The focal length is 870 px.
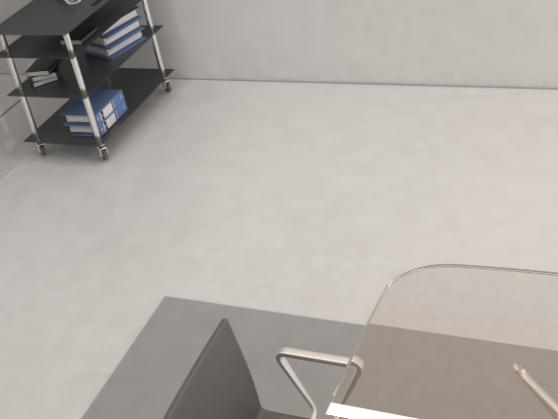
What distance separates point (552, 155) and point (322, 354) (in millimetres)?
2318

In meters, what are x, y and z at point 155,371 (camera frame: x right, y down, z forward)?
(-0.52, 0.67, 3.69)

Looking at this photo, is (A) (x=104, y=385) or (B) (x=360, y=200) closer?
(A) (x=104, y=385)

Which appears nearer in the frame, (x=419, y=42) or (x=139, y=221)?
(x=139, y=221)

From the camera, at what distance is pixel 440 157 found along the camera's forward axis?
4668 mm

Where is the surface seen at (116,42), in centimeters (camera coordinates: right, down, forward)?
(-100, -103, 531)

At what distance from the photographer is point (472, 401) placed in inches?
93.5

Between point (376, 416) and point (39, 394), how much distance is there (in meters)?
1.83

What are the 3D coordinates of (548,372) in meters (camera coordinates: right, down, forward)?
(0.72, 0.43, 2.42)

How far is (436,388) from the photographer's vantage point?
2.43 m

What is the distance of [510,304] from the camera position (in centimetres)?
265

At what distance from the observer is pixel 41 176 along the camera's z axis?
5181mm

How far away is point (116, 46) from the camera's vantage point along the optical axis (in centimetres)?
534

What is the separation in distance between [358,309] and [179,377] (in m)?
0.81

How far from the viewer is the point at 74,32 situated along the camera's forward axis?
500 cm

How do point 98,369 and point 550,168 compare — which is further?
point 550,168

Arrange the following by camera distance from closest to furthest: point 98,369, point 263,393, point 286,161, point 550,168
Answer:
point 263,393
point 98,369
point 550,168
point 286,161

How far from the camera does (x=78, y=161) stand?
17.3 feet

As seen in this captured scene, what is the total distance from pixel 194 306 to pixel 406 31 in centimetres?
222

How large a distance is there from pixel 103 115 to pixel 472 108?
216 centimetres

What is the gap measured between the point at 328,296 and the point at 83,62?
2.40 m

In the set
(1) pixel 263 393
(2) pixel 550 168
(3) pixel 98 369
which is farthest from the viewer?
(2) pixel 550 168

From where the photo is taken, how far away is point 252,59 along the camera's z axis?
224 inches
